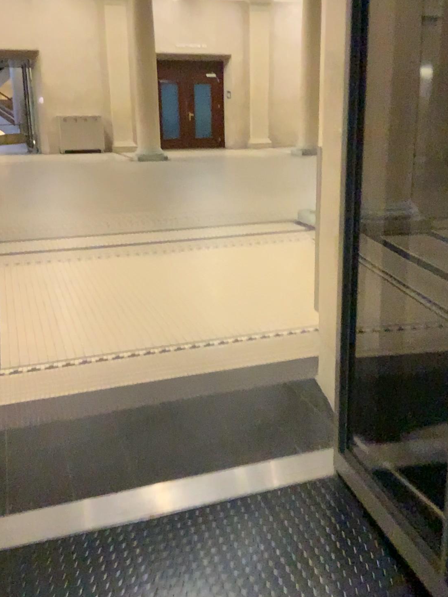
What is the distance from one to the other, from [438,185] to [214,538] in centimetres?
119

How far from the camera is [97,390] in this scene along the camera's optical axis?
2.99 m

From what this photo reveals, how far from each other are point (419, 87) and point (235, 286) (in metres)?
2.87

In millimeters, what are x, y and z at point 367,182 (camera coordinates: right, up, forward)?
(426, 345, 1918)

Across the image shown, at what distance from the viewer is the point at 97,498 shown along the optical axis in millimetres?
2098

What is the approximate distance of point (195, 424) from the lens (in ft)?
8.57

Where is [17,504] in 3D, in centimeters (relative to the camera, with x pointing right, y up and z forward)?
(-65, -65, 209)

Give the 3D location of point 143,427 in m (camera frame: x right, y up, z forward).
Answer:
(-0.32, -0.51, 2.59)

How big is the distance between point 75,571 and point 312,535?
68 centimetres

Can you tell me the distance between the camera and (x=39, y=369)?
3.20 metres

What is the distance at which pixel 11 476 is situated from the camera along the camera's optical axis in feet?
7.39

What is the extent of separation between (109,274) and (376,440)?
10.7ft

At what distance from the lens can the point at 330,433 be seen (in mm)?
2476

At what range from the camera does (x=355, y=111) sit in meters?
1.90

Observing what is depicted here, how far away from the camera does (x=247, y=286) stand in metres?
4.57

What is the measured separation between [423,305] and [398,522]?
613 mm

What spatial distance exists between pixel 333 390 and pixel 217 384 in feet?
2.24

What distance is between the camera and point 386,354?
1998 mm
